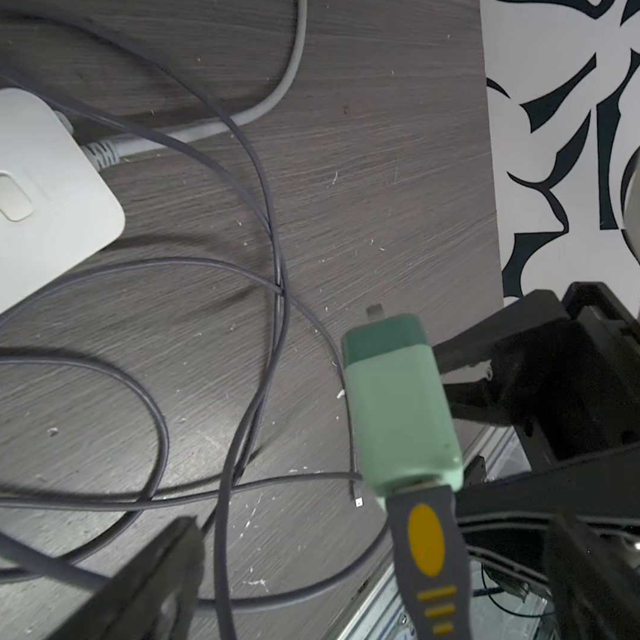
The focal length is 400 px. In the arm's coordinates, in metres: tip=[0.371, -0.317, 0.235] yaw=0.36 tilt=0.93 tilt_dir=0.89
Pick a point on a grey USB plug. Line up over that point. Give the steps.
Grey USB plug: at (429, 559)
Spot straight below the gripper: (367, 541)
Offset right in the image ≈ 0.006 m
Offset up in the image ≈ -0.001 m
Image right, in the arm's axes = (cos(yaw), sin(yaw)) = (cos(0.36), sin(0.36)) = (0.936, 0.352)
Image up, in the arm's axes = (-sin(yaw), cos(yaw)) = (-0.352, 0.936)
Move = offset right × image right + offset up × image up = 0.006 × (0.936, 0.352) + (-0.001) × (-0.352, 0.936) = (0.006, 0.001) m
Goal = tip + move = (0.371, -0.317) + (0.006, 0.001) = (0.377, -0.316) m
Distance to move = √(0.006² + 0.001²) = 0.006 m
Lined up to begin with (within 0.02 m)? 0.006 < 0.02, so yes
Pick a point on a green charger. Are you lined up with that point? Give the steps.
Green charger: at (396, 404)
Spot straight below the gripper: (367, 541)
Offset right in the image ≈ 0.011 m
Offset up in the image ≈ 0.029 m
Image right, in the arm's axes = (cos(yaw), sin(yaw)) = (cos(0.36), sin(0.36)) = (0.936, 0.352)
Image up, in the arm's axes = (-sin(yaw), cos(yaw)) = (-0.352, 0.936)
Move = offset right × image right + offset up × image up = 0.011 × (0.936, 0.352) + 0.029 × (-0.352, 0.936) = (0.000, 0.031) m
Goal = tip + move = (0.371, -0.317) + (0.000, 0.031) = (0.371, -0.286) m
Distance to move = √(0.000² + 0.031²) = 0.031 m
Lined up (within 0.02 m)? 0.031 ≥ 0.02, so no
